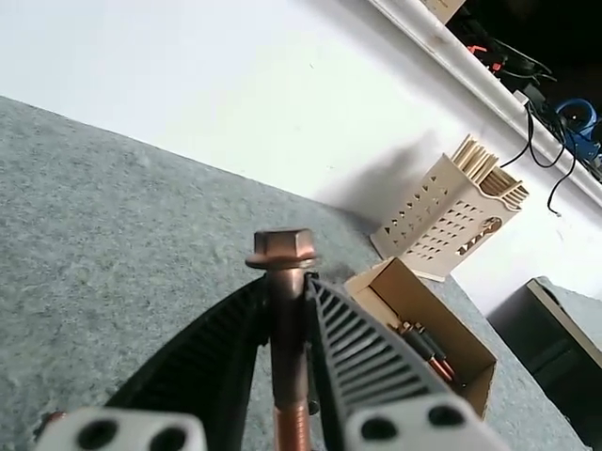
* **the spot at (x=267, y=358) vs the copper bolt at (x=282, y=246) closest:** the copper bolt at (x=282, y=246)
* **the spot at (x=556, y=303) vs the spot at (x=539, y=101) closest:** the spot at (x=539, y=101)
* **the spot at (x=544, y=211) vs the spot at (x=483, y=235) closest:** the spot at (x=483, y=235)
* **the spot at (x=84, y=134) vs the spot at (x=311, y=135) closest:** the spot at (x=84, y=134)
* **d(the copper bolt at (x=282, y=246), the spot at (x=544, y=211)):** 35.5 in
